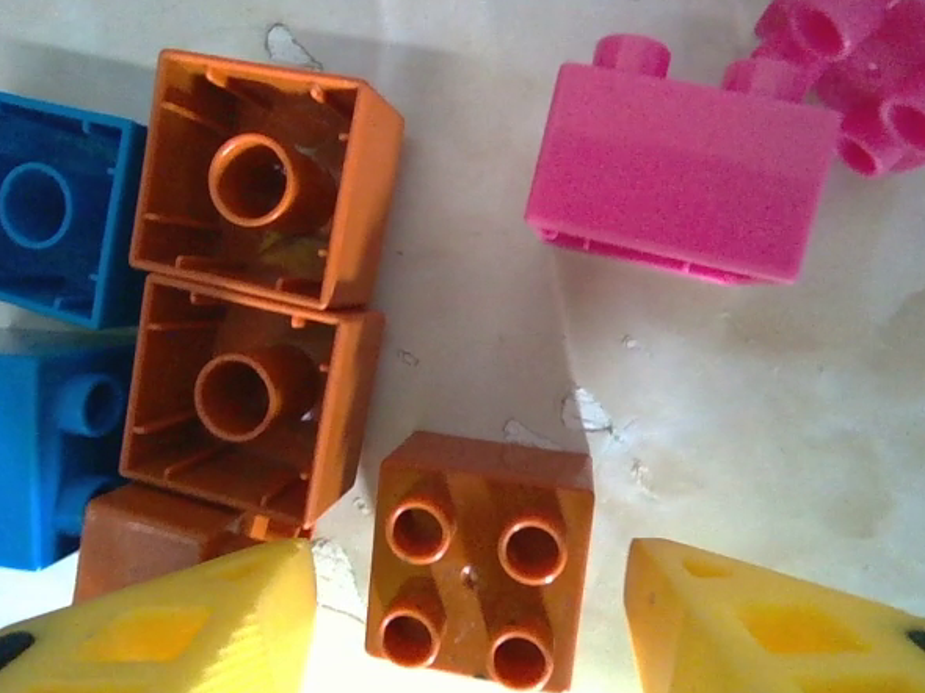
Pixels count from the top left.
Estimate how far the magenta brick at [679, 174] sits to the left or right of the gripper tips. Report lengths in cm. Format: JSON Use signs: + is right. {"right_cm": 2.3}
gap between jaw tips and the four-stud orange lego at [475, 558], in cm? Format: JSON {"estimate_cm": 0.5}
